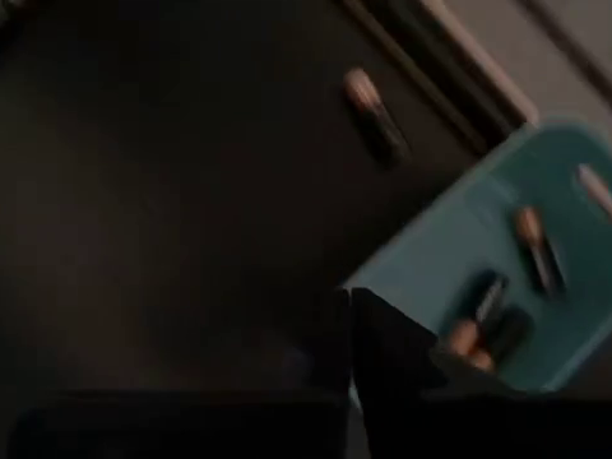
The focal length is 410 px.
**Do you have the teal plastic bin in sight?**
Yes

